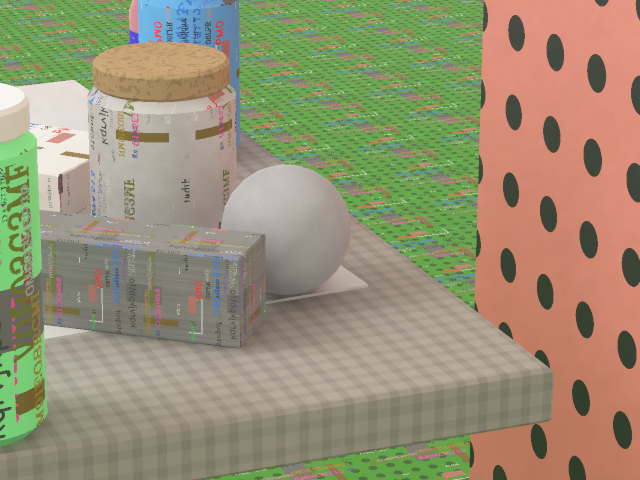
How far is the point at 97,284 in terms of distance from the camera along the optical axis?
3.542ft

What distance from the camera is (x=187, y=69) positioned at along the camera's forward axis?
3.845 feet

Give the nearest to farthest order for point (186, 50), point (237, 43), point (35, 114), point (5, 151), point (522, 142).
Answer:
point (5, 151) → point (186, 50) → point (237, 43) → point (35, 114) → point (522, 142)

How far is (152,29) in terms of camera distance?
1.323m

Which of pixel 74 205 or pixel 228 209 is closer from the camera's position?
pixel 228 209

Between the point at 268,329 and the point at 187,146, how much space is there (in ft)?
0.422

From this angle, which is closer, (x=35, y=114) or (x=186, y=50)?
(x=186, y=50)

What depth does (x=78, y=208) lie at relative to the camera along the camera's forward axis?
1.259 m

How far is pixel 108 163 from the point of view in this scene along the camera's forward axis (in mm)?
1183

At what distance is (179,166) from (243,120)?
2903 mm

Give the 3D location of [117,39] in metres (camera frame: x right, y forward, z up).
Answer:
(-0.425, 4.634, 0.421)

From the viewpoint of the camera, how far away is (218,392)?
1.022m

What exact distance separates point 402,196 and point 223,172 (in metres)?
2.469

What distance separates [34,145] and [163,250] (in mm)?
142

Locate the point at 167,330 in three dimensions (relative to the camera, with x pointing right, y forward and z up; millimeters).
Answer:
(-74, 1076, -44)

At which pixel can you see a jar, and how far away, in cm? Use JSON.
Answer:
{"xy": [162, 134], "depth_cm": 116.7}

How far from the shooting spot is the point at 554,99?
1505 mm

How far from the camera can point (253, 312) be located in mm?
1083
